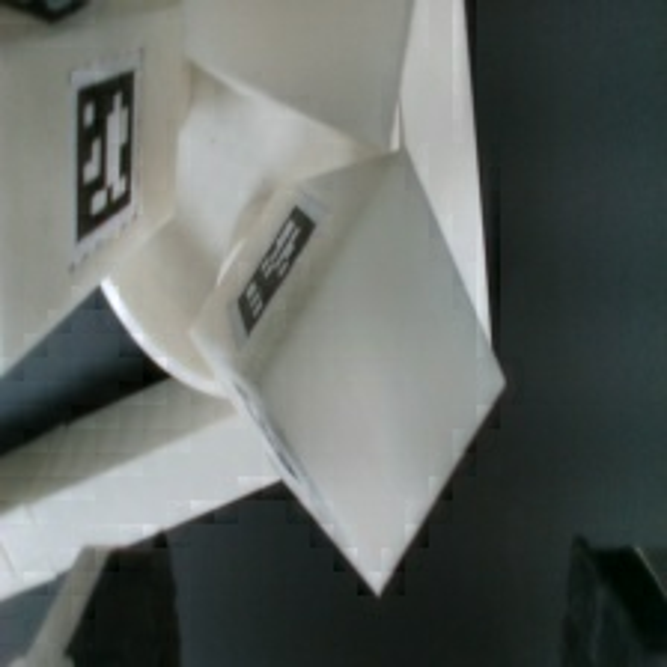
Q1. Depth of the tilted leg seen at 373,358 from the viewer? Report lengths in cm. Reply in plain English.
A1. 8.4 centimeters or so.

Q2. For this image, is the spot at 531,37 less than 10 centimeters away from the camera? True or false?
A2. False

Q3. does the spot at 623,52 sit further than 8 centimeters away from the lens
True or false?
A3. True

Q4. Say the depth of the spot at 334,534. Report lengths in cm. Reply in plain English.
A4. Roughly 9.3 centimeters.

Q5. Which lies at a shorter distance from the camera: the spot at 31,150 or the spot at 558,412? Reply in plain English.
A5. The spot at 31,150.

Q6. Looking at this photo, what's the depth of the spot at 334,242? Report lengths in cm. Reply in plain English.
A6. Around 8.4 centimeters.

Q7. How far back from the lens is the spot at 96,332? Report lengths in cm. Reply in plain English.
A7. It's 19.2 centimeters away.

